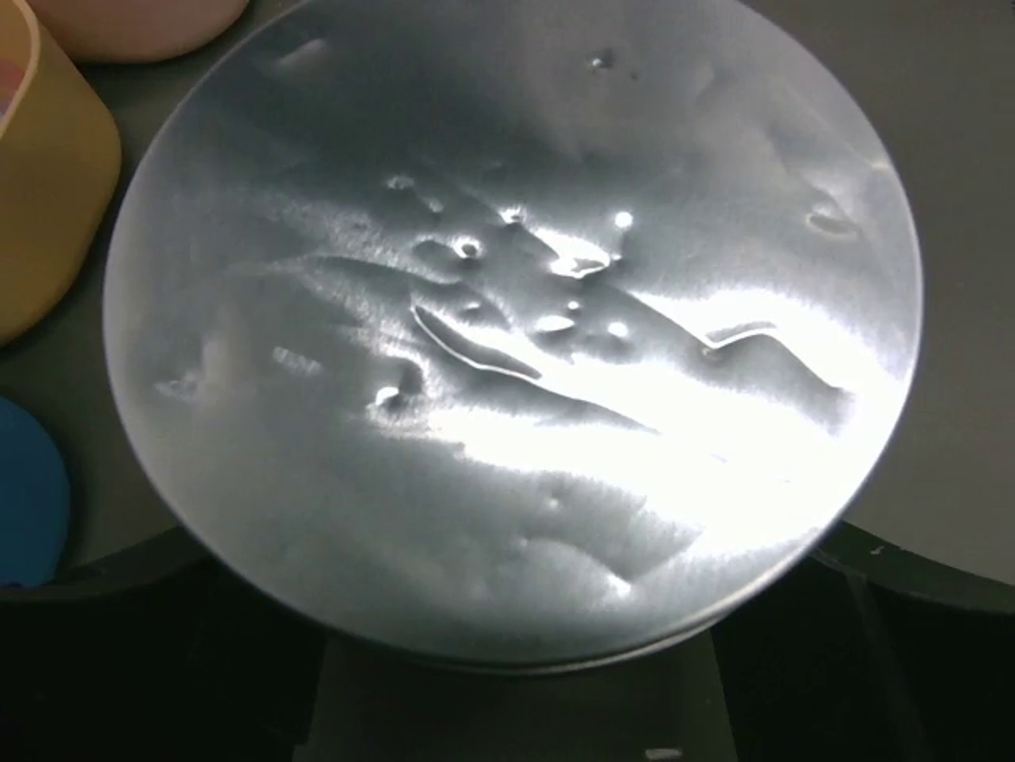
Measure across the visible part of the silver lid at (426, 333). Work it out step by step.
True size ≈ 8.0 cm
Edges: (107, 333), (919, 333)
Apparent size = 919 - 107 = 812 px
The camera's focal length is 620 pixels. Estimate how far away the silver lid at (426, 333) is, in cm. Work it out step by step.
Distance = focal length * true size / apparent size = 620 * 8.0 / 812 = 6.1 cm
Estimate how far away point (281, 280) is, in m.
0.063
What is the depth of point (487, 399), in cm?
5.9
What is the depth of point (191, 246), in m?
0.065
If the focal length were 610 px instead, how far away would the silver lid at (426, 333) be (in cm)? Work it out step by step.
Distance = focal length * true size / apparent size = 610 * 8.0 / 812 = 6.0 cm
